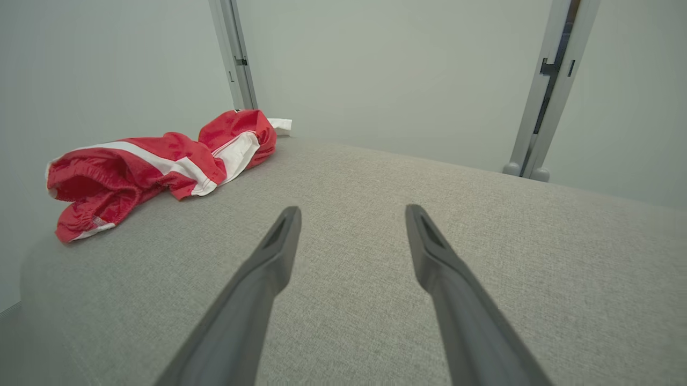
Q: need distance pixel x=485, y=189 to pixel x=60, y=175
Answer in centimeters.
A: About 56.6 centimeters, straight-line.
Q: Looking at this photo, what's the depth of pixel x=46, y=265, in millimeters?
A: Maybe 311 millimeters.
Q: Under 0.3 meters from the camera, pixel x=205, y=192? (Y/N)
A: N
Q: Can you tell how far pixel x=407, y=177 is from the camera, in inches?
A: About 15.5 inches from the camera.
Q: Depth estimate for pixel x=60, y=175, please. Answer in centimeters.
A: It's roughly 33.0 centimeters from the lens.
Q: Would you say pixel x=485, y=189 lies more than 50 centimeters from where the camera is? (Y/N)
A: N
